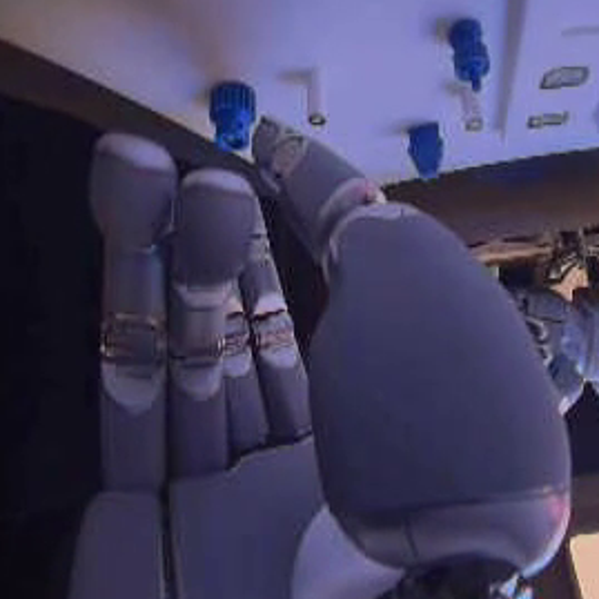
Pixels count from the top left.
Give me the depth of the surface at [519, 63].
=> 84 mm
Compare the depth of the surface at [488, 132] and the surface at [161, 41]; which is closer to the camera?
=> The surface at [161, 41]
Measure the straight-line distance from the surface at [428, 10] to the surface at [181, 121].
=> 122 mm
What's the depth to the surface at [428, 10]?
=> 77 mm
From the camera's point of view, is the surface at [323, 72] or the surface at [181, 121] farther away?
=> The surface at [181, 121]
How far into the scene is the surface at [508, 81], counting from the camera?
=> 98 mm
